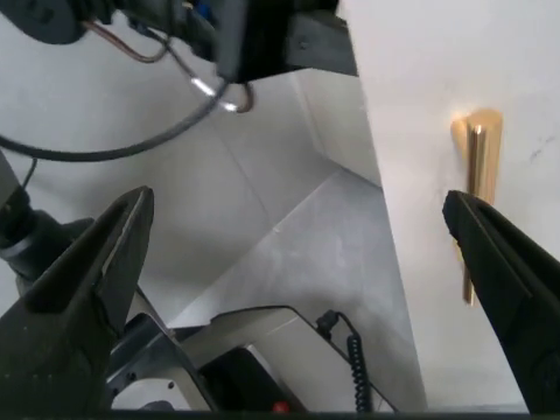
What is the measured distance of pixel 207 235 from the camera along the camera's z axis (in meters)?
0.959

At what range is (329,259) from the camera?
3.155 ft

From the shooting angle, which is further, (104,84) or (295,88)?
(295,88)

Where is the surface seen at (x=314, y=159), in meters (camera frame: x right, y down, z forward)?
(0.094, -0.140, 1.058)

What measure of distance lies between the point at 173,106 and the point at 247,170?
10.14 inches

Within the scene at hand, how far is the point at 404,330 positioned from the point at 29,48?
83.6cm

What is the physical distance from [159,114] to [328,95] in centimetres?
35.1

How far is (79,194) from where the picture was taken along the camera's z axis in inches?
28.48

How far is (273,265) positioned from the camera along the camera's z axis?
1011 mm

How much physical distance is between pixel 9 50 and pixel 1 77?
42mm

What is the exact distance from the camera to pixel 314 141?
1.023 meters

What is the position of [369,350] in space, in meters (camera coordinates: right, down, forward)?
(0.186, 0.293, 0.802)

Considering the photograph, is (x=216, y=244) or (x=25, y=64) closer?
(x=25, y=64)

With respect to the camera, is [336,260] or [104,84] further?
[336,260]

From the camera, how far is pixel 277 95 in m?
0.873

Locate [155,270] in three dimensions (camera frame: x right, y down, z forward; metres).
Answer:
(-0.300, 0.145, 0.922)

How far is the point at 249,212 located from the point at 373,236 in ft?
1.062

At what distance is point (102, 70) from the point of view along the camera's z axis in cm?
62.9

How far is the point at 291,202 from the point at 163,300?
1.409ft

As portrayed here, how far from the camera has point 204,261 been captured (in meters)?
1.000

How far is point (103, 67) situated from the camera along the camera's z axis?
62.8 centimetres
